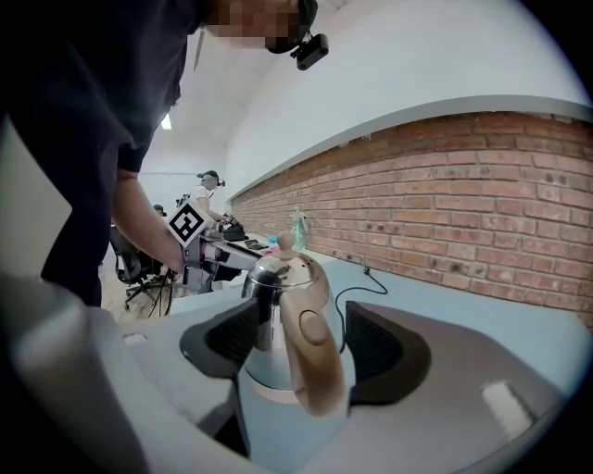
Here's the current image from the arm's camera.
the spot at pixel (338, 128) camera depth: 52.5 cm
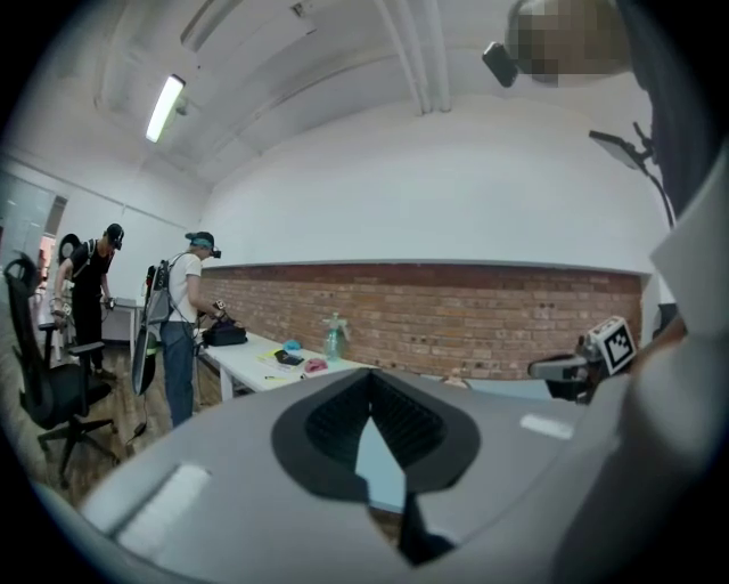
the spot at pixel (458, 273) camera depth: 91.7 cm
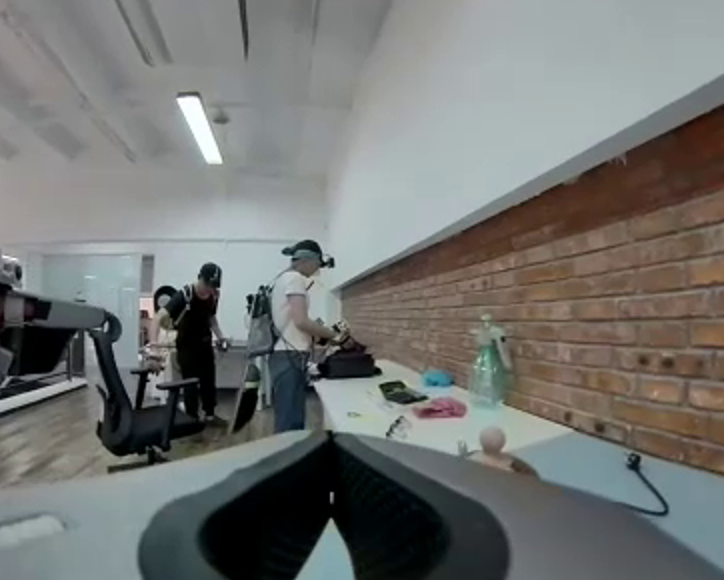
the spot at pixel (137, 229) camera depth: 331.3 cm
